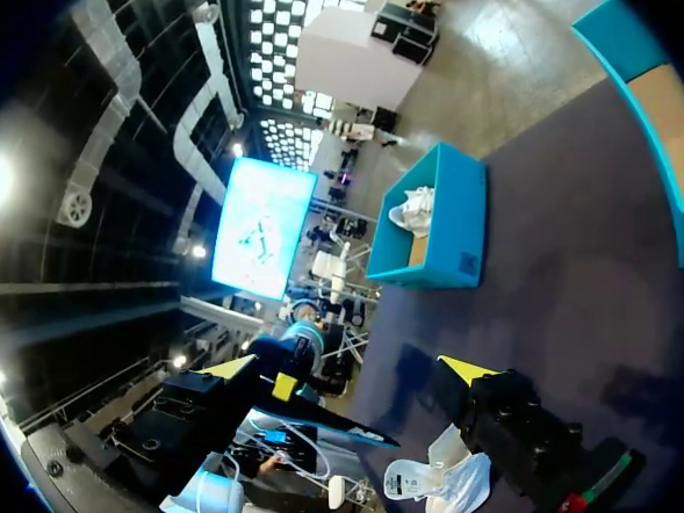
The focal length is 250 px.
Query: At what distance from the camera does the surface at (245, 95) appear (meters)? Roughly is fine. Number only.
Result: 5.43
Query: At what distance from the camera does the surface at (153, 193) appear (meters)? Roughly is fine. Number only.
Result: 3.78
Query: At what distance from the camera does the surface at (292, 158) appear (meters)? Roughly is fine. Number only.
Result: 6.80
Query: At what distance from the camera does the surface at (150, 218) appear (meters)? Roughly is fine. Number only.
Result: 3.88
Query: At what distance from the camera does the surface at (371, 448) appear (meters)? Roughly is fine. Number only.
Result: 0.62
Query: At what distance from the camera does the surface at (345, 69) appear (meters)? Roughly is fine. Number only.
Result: 4.22
